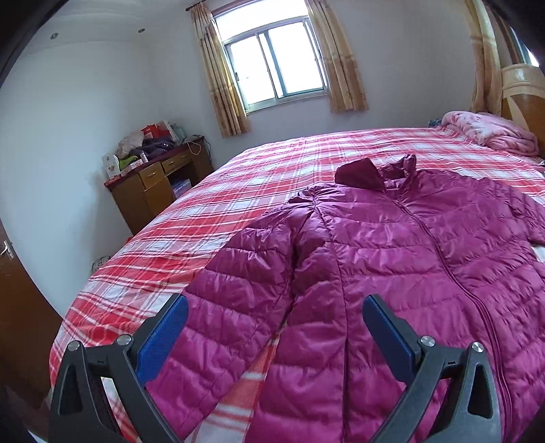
Which lies at a shorter distance from the camera: the spot at [194, 240] or the spot at [317, 116]?

the spot at [194, 240]

Guess how far the spot at [243, 63] is from the lens. Answer in millimeters.

about 1795 millimeters

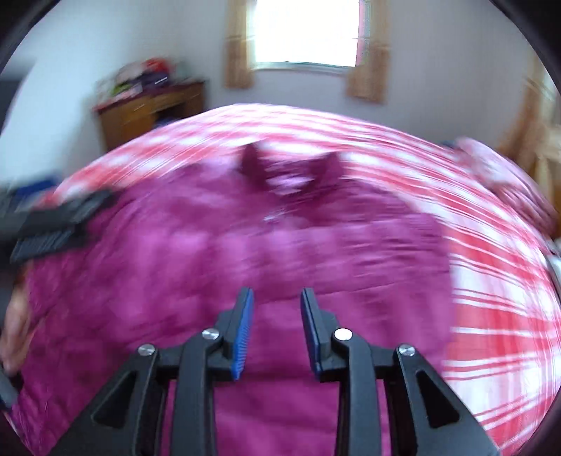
Which lies at a shorter distance from the camera: the spot at [100, 329] or the spot at [415, 86]?

the spot at [100, 329]

Guess how far the spot at [369, 200] is from the lens. Answer in millimeters.

about 271 millimeters

